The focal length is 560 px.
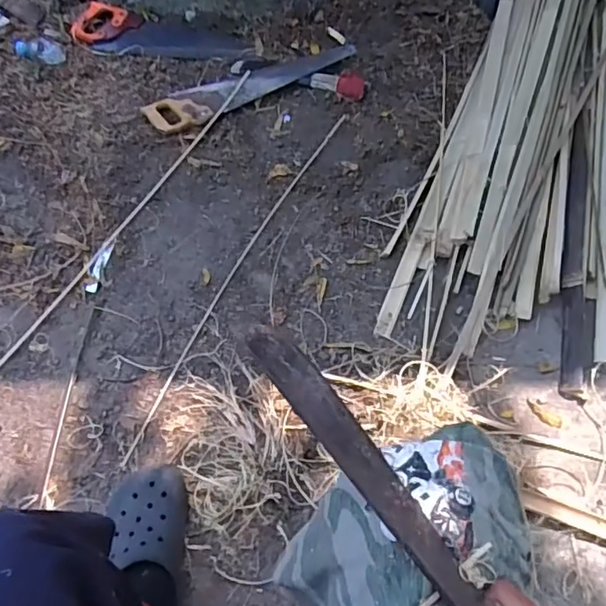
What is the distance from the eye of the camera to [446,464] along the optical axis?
1.425 ft

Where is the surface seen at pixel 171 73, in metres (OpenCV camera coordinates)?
(-0.327, -0.571, 1.407)

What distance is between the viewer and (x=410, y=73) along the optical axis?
1.36m

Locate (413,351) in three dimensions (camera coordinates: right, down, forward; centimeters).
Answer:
(19.6, 8.6, 99.3)

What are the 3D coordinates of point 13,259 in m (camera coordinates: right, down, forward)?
(-0.583, -0.086, 1.135)

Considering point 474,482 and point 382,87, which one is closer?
point 474,482

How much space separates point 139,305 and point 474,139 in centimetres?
78.4

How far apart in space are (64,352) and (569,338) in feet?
3.00

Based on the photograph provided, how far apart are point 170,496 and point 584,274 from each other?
2.680 ft

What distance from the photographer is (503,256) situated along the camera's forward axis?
1.06 metres

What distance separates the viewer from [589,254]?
1054 millimetres

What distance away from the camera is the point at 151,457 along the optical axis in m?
0.91

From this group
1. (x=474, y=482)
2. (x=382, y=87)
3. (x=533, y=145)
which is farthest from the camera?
(x=382, y=87)

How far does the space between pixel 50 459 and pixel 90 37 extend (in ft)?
3.59

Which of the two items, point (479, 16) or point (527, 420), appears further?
point (479, 16)

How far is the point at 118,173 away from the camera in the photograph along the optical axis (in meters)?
1.25

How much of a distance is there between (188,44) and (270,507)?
3.867ft

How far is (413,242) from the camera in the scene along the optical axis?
1117 mm

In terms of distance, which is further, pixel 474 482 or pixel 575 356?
pixel 575 356

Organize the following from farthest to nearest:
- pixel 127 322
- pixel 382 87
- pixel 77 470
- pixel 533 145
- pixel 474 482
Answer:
pixel 382 87 → pixel 533 145 → pixel 127 322 → pixel 77 470 → pixel 474 482

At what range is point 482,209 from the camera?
1.11 meters

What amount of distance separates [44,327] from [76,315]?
0.206 ft

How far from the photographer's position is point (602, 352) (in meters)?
0.97
